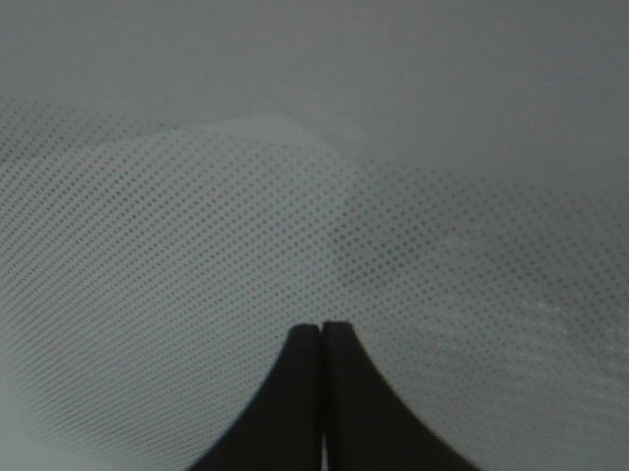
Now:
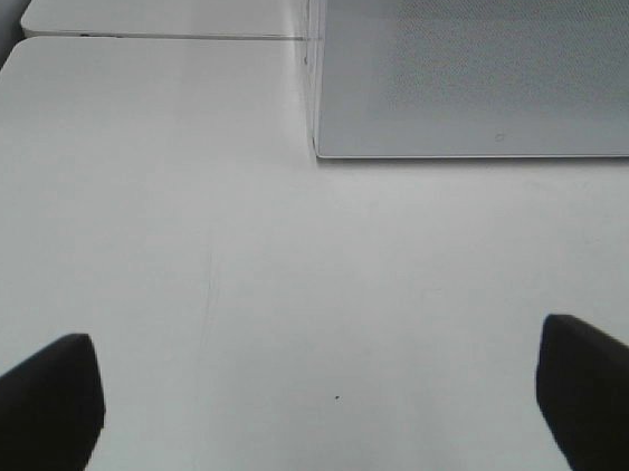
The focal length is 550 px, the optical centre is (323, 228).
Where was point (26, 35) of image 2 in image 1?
out of view
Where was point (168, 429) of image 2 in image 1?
out of view
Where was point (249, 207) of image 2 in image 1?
out of view
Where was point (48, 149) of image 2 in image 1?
out of view
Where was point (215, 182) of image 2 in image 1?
out of view
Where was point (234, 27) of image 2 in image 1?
out of view
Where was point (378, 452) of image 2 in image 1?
out of view
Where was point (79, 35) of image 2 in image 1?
out of view
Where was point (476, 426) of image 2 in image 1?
out of view
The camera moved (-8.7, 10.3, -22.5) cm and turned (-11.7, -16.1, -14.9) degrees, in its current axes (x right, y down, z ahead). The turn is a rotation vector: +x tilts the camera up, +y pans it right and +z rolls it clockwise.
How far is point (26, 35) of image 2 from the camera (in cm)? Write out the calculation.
In image 1: out of view, so can't triangulate
Estimated depth ~ 66.8 cm
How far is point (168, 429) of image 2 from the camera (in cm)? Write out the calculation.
In image 1: out of view, so can't triangulate
Estimated depth ~ 34.4 cm
